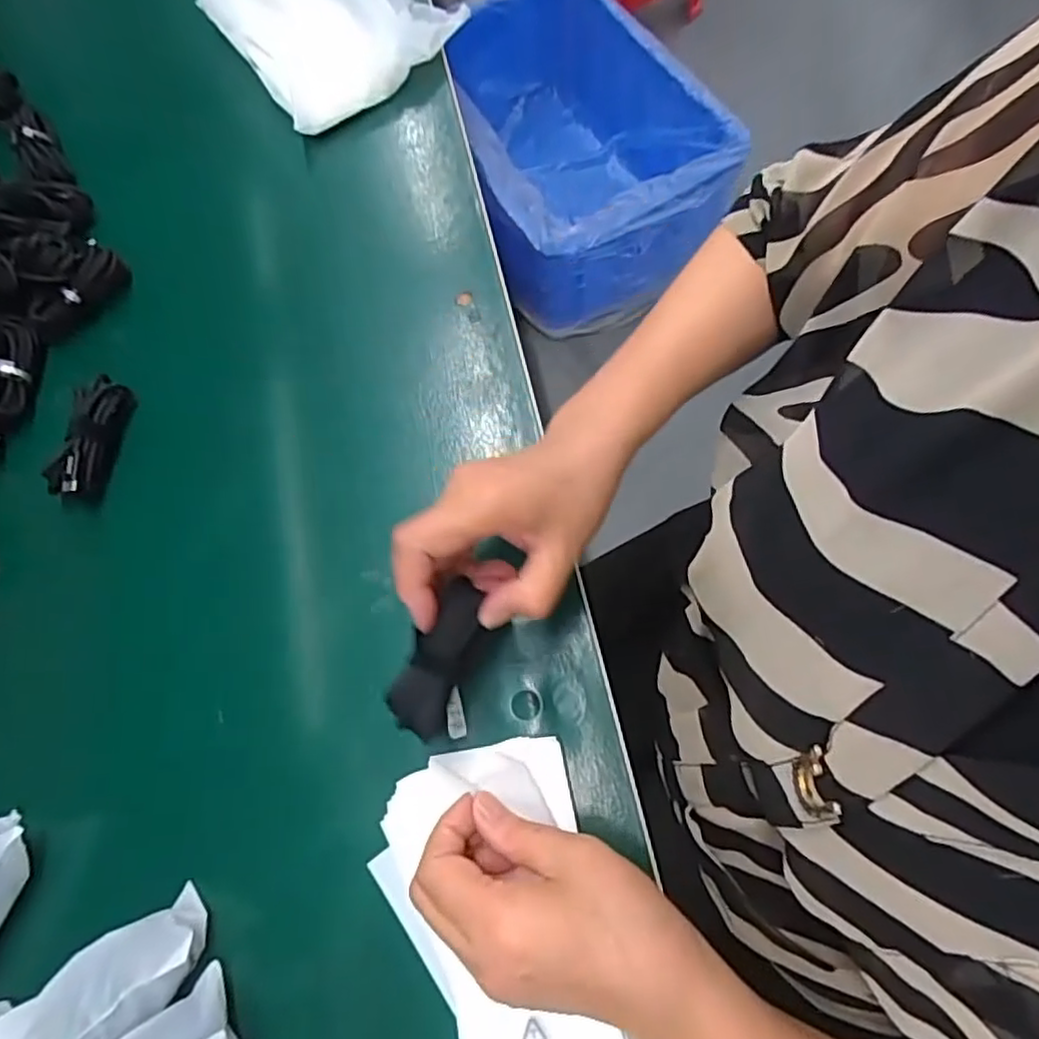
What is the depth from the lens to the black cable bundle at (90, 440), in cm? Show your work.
Edges: (115, 382), (66, 501)
True size parallel to the image plane ≈ 8.3 cm
Size in pixels = √((115 − 66)² + (501 − 382)²) = 129 px
Focal length ≈ 660 px
Depth = focal length × true size ÷ size in pixels = 660 × 8.3 ÷ 129 = 42.5 cm
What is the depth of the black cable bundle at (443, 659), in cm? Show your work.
Edges: (477, 589), (408, 731)
True size parallel to the image plane ≈ 7.5 cm
Size in pixels = √((477 − 408)² + (731 − 589)²) = 158 px
Depth = focal length × true size ÷ size in pixels = 660 × 7.5 ÷ 158 = 31.3 cm
